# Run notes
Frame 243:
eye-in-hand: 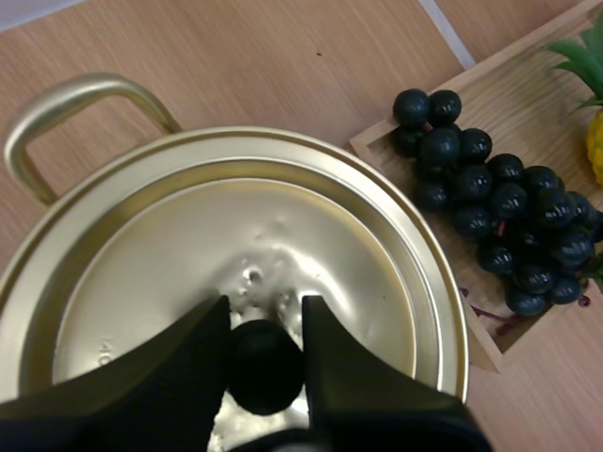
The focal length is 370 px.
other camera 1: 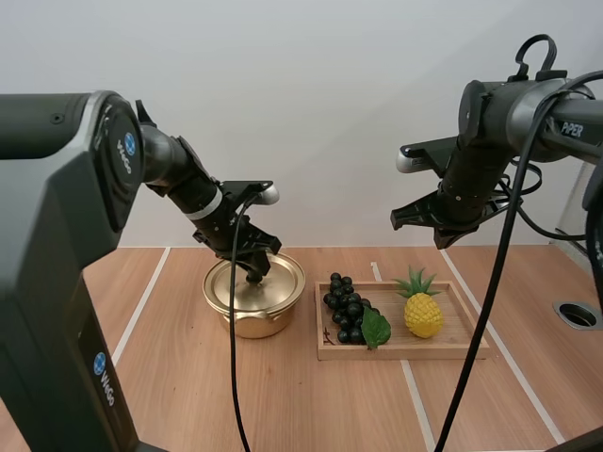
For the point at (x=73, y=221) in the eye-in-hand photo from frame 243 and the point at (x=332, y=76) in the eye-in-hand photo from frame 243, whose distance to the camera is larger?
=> Farther: the point at (x=332, y=76) in the eye-in-hand photo from frame 243
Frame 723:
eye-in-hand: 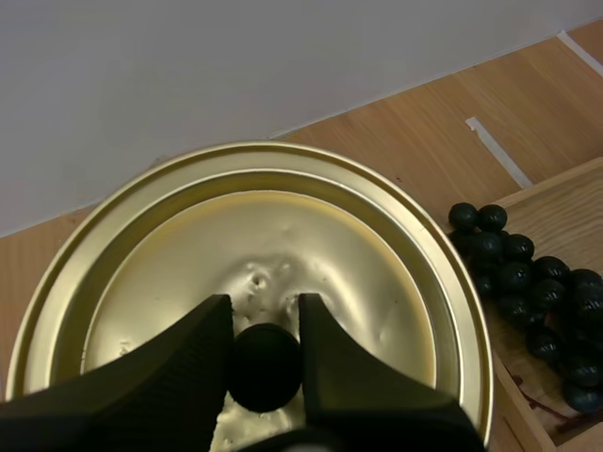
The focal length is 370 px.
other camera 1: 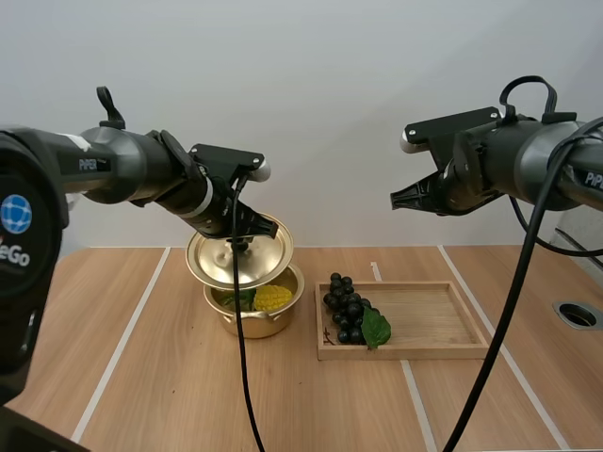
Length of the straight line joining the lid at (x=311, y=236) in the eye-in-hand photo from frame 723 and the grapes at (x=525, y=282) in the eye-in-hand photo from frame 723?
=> It comes to 15.5 centimetres.
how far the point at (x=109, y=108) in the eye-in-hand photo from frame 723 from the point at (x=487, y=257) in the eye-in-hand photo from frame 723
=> Around 27.6 centimetres, point to point.
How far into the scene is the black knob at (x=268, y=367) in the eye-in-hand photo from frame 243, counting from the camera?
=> Somewhere near 11.1 centimetres.
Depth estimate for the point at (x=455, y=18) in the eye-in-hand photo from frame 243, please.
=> Maybe 27.0 centimetres.
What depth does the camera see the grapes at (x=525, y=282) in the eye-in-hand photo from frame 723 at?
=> Approximately 23.5 centimetres.
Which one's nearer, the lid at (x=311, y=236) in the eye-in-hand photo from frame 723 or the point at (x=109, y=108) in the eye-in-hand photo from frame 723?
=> The lid at (x=311, y=236) in the eye-in-hand photo from frame 723, it seems.
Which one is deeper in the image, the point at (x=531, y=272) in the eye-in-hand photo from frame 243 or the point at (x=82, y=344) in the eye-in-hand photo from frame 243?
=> The point at (x=531, y=272) in the eye-in-hand photo from frame 243.
